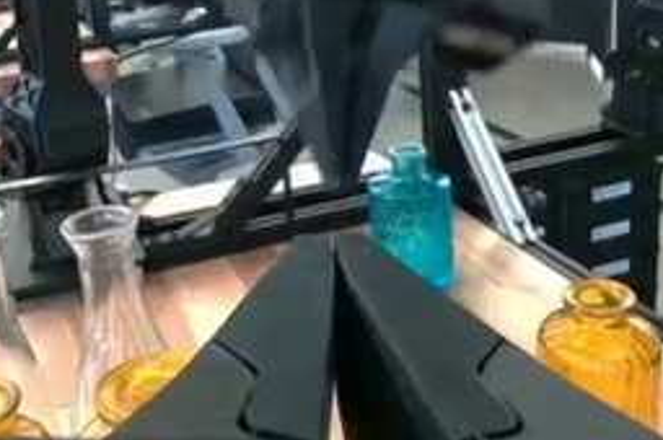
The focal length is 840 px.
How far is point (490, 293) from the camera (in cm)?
63.6
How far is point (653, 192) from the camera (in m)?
0.86
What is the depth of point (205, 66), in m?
2.33
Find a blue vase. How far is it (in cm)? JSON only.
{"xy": [415, 187], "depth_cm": 63.1}
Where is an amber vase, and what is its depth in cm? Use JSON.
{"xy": [599, 340], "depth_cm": 42.1}
